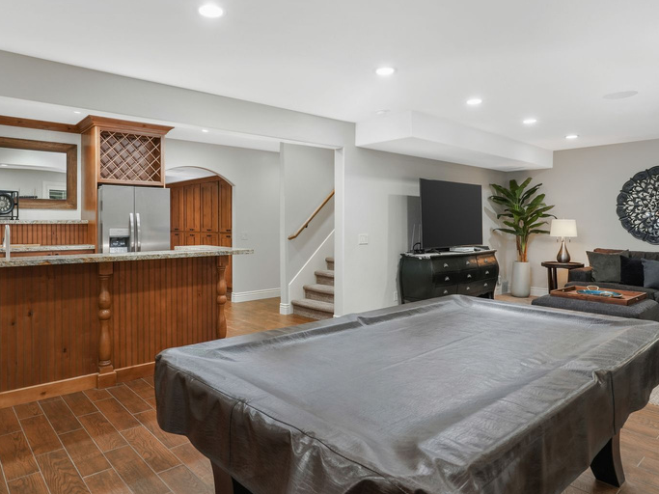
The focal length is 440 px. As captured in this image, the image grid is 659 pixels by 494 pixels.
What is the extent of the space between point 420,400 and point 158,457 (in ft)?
5.64

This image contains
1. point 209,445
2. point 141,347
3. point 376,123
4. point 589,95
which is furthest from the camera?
point 376,123

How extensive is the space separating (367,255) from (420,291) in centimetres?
82

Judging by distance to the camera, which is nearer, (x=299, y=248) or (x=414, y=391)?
(x=414, y=391)

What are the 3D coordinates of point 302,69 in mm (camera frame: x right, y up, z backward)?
(-218, 1375, -3392)

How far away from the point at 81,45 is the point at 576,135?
6004 millimetres

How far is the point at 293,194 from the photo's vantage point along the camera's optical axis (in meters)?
6.25

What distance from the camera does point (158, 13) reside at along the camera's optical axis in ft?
7.94

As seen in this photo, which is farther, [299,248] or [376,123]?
[299,248]

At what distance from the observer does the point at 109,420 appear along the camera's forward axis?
2.72 metres

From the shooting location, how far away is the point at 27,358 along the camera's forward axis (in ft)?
9.69

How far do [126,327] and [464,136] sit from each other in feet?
14.3

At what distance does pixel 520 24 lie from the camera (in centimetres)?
270

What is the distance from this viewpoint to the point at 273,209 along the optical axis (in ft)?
24.1

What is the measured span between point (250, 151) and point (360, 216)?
260 centimetres

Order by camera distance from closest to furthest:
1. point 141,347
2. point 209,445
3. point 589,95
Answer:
point 209,445
point 141,347
point 589,95

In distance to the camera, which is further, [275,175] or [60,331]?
[275,175]

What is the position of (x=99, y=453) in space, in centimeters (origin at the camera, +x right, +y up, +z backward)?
(-123, -110, -232)

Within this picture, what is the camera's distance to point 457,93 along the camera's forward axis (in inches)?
162

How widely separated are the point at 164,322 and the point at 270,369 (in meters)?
2.49

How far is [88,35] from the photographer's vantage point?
2.66 meters

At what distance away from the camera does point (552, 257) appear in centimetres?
768

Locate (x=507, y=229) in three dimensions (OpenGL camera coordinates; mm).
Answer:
(3071, 321, -7960)
